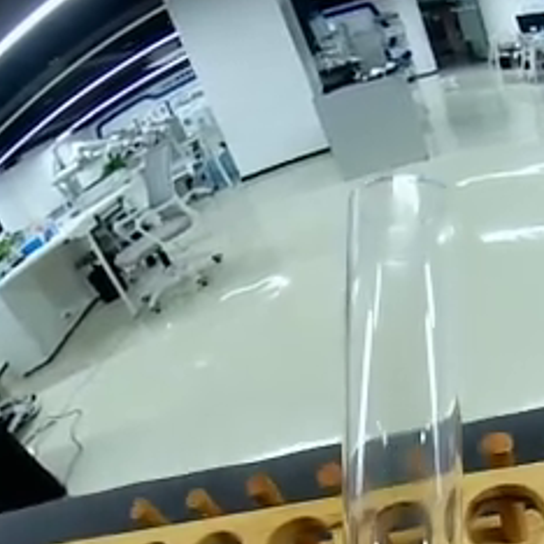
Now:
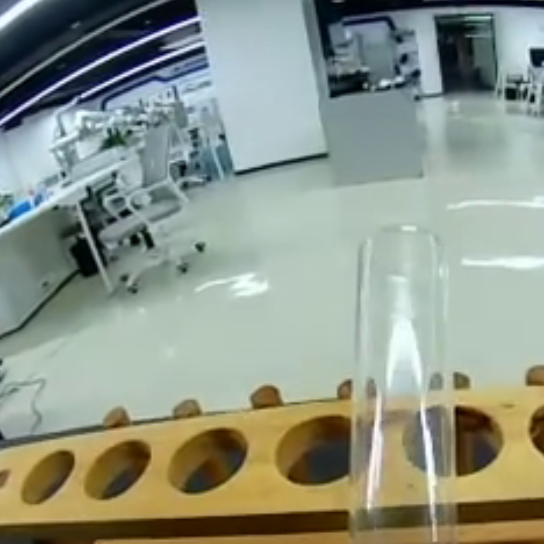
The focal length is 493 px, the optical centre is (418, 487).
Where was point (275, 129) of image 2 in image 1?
[274, 130]
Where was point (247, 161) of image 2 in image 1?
[251, 166]
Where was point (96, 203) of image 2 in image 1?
[107, 229]
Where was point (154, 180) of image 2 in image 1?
[160, 199]
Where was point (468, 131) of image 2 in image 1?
[468, 105]
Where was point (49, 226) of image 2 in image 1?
[63, 259]
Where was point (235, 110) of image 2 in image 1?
[231, 117]
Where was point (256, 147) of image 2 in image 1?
[258, 151]
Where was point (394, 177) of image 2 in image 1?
[399, 163]
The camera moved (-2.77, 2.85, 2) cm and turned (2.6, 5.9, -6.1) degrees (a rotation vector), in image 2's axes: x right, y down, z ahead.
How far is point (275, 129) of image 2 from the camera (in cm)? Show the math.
Same point in image 1: (274, 130)
Lens distortion: too large to triangulate
Estimated depth ≈ 355.6 cm
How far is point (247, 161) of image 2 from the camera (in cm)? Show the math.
Same point in image 1: (251, 166)
Lens distortion: too large to triangulate
Estimated depth ≈ 376.7 cm
